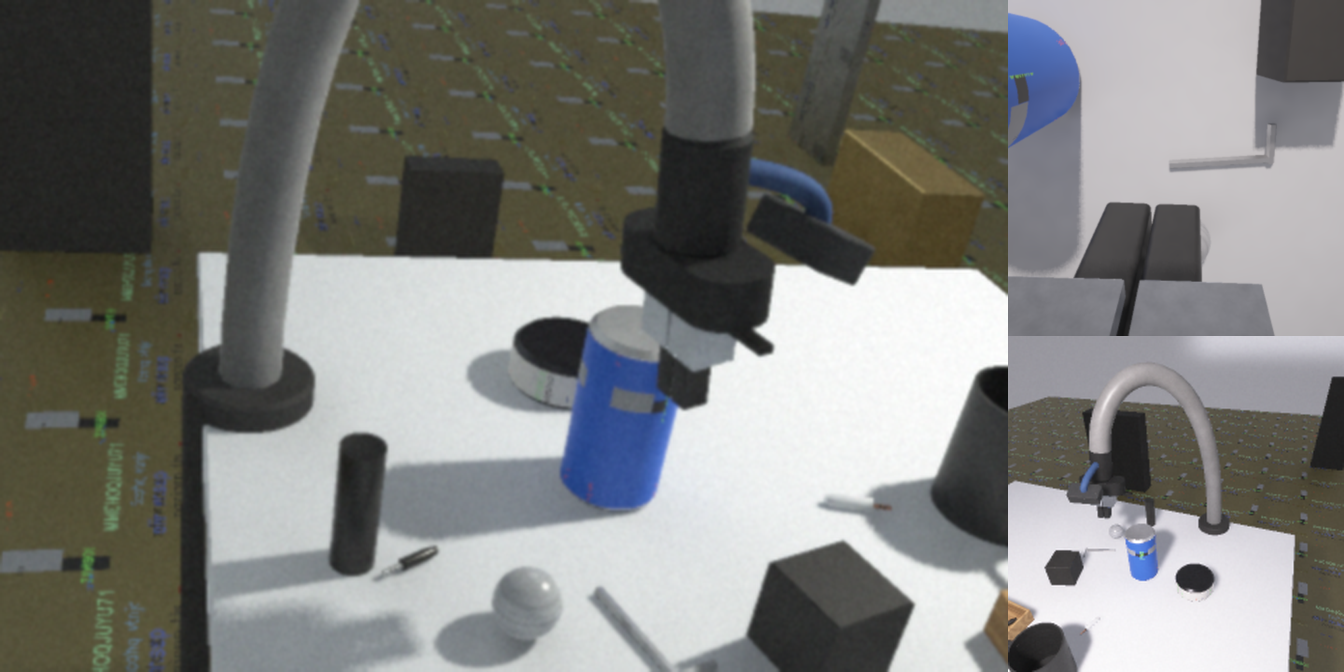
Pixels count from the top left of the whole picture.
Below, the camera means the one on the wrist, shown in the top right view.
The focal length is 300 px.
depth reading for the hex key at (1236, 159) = 22.0cm
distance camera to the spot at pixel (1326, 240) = 25.4cm
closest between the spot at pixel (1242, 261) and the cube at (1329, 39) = the cube at (1329, 39)
